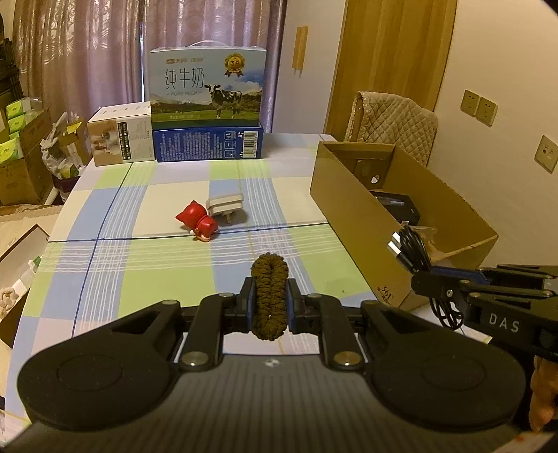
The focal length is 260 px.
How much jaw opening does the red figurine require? Probably around 0.040 metres.
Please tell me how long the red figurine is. About 0.064 metres, I think.
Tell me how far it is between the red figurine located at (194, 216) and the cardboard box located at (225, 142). The distance is about 0.271 metres.
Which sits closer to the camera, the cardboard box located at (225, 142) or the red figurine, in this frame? The red figurine.
